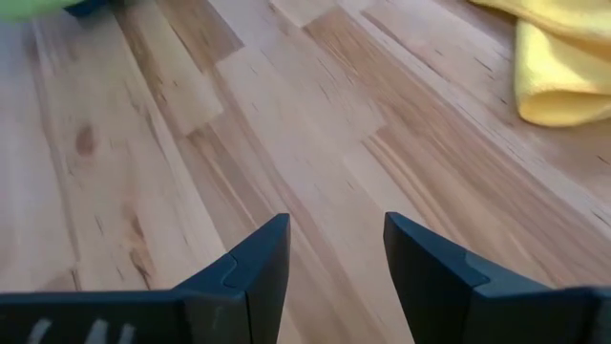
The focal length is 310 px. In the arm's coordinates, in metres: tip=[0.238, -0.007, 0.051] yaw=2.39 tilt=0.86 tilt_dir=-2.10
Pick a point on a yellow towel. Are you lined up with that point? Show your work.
Yellow towel: pixel (563, 34)
Where the gripper would land if it went straight down: (360, 261)
Offset right in the picture ~ 0.132 m
Offset up in the picture ~ 0.126 m
Picture right, in the arm's axes = (cos(yaw), sin(yaw)) = (cos(2.39), sin(2.39)) = (-0.731, 0.683)
Picture up, in the arm's axes = (-sin(yaw), cos(yaw)) = (-0.683, -0.731)
Move = offset right * picture right + offset up * picture up = 0.132 * (-0.731, 0.683) + 0.126 * (-0.683, -0.731) = (-0.183, -0.002) m
Goal = tip + move = (0.238, -0.007) + (-0.183, -0.002) = (0.055, -0.009) m
Distance to move = sqrt((-0.183)**2 + (-0.002)**2) = 0.183 m
Lined up (within 0.02 m)? 0.183 >= 0.02, so no
